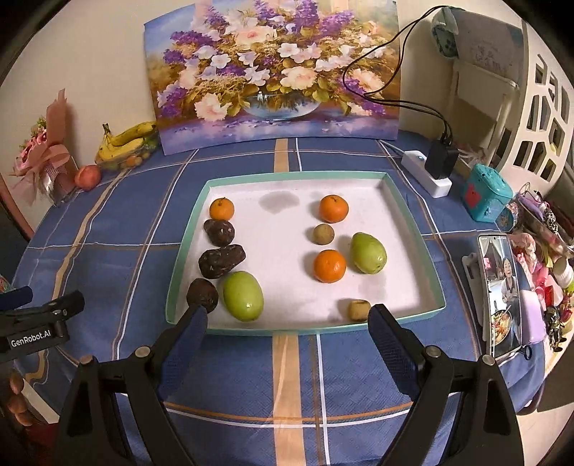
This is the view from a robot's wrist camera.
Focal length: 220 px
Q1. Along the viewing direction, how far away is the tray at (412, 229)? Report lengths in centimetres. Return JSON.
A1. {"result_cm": 25.1}

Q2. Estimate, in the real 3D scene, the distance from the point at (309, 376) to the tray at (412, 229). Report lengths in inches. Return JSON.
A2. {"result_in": 8.5}

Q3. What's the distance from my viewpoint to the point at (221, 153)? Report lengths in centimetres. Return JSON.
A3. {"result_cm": 43.3}

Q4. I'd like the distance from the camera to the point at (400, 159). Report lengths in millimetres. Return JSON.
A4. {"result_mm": 398}

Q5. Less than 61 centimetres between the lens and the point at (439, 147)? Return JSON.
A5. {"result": true}

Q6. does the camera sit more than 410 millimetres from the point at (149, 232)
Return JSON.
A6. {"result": false}

